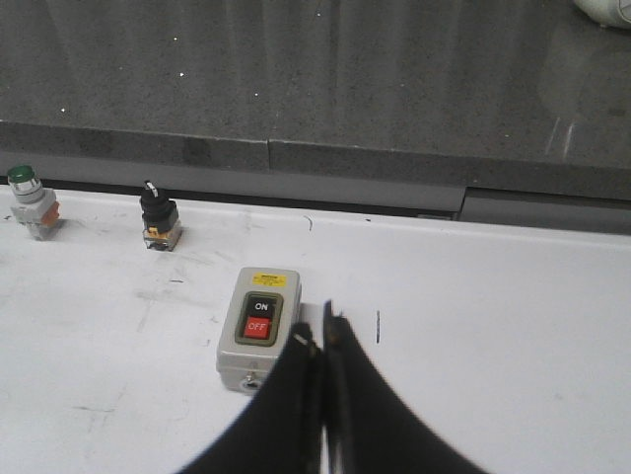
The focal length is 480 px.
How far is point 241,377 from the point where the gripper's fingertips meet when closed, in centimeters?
28.3

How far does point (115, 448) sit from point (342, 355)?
337 millimetres

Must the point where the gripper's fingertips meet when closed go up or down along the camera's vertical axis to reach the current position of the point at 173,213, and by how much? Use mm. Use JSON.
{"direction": "up", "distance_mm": 45}

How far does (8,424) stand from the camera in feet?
1.211

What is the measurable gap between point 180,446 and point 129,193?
1.112 feet

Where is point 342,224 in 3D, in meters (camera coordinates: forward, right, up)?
(0.553, 0.027, 0.002)

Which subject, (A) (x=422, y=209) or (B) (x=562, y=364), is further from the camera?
(A) (x=422, y=209)

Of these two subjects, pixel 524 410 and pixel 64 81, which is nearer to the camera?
pixel 524 410

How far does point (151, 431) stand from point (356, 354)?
33.2 centimetres

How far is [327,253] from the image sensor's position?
1.698 feet

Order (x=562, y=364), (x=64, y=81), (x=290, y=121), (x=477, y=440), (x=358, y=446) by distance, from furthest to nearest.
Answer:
(x=64, y=81)
(x=290, y=121)
(x=562, y=364)
(x=477, y=440)
(x=358, y=446)

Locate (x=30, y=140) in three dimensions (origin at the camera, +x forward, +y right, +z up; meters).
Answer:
(0.548, -0.325, 0.096)

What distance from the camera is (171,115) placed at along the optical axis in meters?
0.551

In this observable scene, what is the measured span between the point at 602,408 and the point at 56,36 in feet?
2.745

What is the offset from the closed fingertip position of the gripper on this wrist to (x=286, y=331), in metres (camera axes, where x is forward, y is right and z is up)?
(0.265, -0.027, -0.051)

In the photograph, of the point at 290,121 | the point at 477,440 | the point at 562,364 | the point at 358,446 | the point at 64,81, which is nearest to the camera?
the point at 358,446

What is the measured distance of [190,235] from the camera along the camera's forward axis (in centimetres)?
53.5

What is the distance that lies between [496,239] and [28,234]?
51.5 cm

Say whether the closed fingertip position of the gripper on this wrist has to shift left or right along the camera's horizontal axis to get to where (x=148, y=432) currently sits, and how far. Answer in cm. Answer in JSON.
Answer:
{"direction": "left", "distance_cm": 13.0}

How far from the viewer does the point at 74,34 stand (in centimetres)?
74.3

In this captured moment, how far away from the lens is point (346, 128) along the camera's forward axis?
20.95 inches

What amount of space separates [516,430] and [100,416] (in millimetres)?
320

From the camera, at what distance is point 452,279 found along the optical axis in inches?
19.27

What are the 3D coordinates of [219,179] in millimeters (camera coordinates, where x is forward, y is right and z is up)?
(565, -117, 55)

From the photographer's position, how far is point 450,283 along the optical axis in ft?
1.594

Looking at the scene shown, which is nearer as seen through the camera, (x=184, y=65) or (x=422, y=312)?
(x=422, y=312)

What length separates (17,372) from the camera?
401 mm
